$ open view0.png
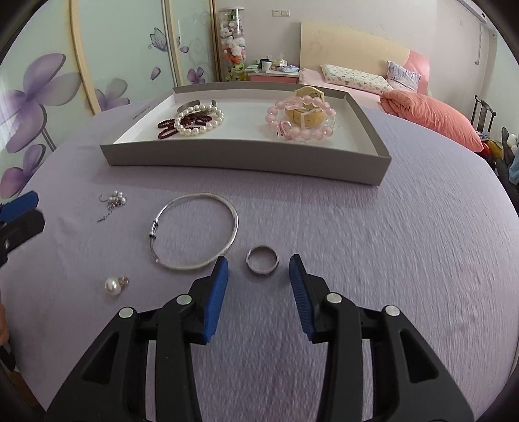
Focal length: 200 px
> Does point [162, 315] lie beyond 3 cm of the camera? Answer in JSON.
{"estimate": true}
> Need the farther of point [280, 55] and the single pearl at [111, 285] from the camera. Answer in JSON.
{"estimate": "point [280, 55]"}
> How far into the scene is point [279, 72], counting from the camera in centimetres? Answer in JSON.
{"estimate_cm": 153.3}
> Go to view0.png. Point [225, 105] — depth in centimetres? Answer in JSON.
{"estimate_cm": 29.7}
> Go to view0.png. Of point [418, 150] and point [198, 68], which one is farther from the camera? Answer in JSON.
{"estimate": "point [198, 68]"}
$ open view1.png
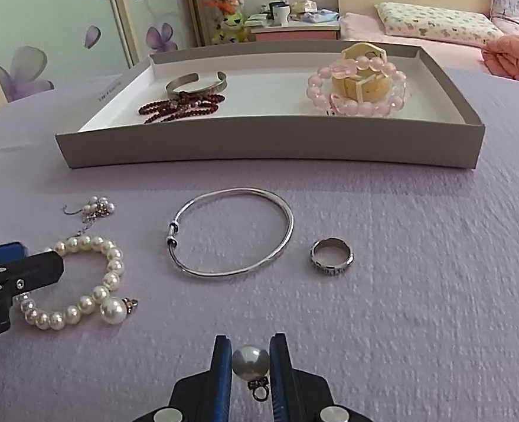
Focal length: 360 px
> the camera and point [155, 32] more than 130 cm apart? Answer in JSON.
{"estimate": true}
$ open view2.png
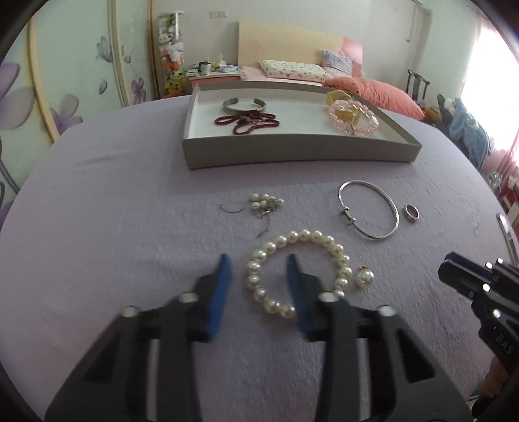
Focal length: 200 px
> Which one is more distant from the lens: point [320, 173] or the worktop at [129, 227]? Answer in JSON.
{"estimate": "point [320, 173]"}
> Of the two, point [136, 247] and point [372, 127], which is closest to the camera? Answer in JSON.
{"estimate": "point [136, 247]"}
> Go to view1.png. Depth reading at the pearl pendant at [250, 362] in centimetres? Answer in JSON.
{"estimate_cm": 11.4}
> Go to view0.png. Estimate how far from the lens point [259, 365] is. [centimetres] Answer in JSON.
{"estimate_cm": 8.8}
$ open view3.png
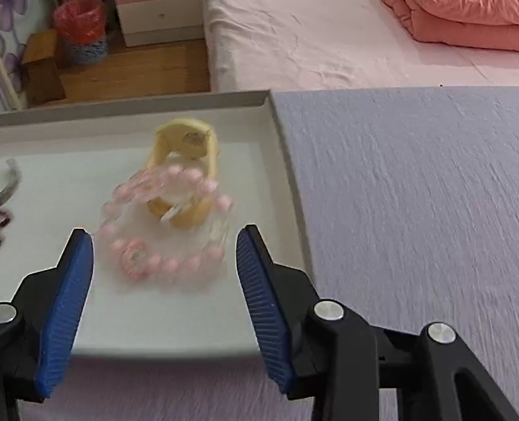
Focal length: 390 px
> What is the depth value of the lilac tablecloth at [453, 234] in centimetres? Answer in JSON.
{"estimate_cm": 26.5}
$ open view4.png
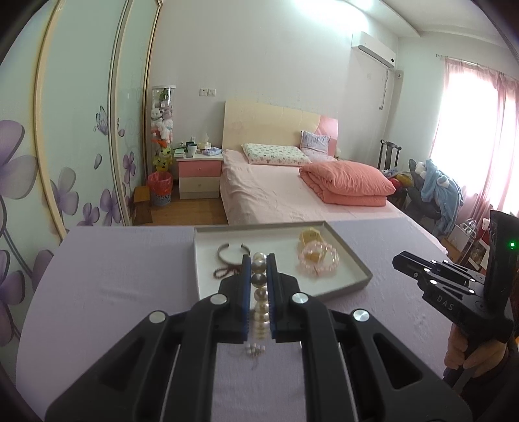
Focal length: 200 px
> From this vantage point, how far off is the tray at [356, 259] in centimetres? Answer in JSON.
{"estimate_cm": 38.7}
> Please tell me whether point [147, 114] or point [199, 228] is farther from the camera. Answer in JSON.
{"estimate": "point [147, 114]"}
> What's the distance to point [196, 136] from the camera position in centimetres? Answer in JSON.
{"estimate_cm": 202.9}
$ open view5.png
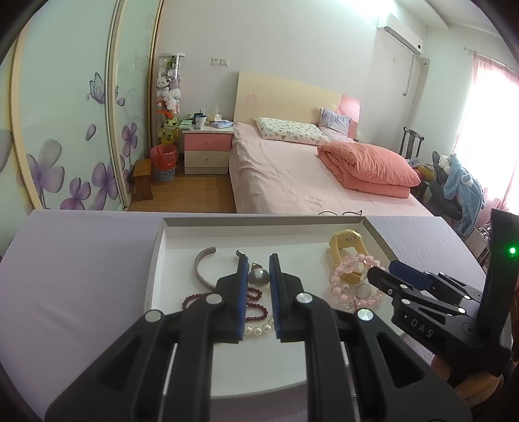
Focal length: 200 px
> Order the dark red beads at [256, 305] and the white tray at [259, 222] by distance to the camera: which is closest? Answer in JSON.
{"estimate": "dark red beads"}
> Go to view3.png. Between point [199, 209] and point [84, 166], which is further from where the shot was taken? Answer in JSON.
{"estimate": "point [84, 166]"}
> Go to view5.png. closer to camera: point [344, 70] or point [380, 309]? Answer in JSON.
{"estimate": "point [380, 309]"}
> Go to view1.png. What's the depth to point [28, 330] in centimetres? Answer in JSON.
{"estimate_cm": 16.4}
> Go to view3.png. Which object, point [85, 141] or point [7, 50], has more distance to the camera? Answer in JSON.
{"estimate": "point [7, 50]"}
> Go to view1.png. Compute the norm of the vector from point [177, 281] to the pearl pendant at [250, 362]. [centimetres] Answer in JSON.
{"estimate_cm": 7.8}
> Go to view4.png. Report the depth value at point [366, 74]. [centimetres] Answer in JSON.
{"estimate_cm": 209.9}
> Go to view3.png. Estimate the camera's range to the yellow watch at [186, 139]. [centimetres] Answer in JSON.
{"estimate_cm": 27.7}
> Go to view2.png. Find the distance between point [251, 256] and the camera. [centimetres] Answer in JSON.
{"estimate_cm": 13.2}
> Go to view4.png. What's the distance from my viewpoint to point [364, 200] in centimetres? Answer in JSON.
{"estimate_cm": 140.4}
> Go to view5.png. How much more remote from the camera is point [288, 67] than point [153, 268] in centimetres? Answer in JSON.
{"estimate_cm": 148.6}
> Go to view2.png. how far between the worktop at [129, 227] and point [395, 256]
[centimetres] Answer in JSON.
{"estimate_cm": 22.4}
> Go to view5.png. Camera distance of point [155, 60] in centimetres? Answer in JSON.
{"estimate_cm": 130.4}
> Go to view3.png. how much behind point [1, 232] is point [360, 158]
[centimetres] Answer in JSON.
{"estimate_cm": 6.2}
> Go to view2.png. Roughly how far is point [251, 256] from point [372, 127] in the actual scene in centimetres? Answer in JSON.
{"estimate_cm": 28.0}
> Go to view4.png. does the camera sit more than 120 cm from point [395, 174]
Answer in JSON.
{"estimate": true}
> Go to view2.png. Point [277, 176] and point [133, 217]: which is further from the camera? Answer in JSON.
{"estimate": "point [277, 176]"}
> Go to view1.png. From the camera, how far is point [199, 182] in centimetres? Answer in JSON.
{"estimate_cm": 24.4}
